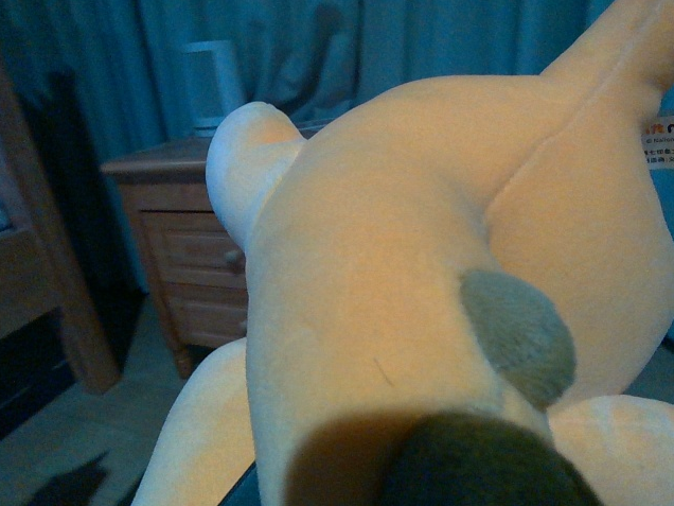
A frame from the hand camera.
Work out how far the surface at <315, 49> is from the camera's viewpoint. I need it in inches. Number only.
35.9

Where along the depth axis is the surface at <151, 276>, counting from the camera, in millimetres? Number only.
878

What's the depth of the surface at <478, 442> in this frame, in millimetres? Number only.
81

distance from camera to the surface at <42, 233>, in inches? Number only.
32.4

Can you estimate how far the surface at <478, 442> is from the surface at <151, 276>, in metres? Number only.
0.899

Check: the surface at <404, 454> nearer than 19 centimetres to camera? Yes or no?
yes

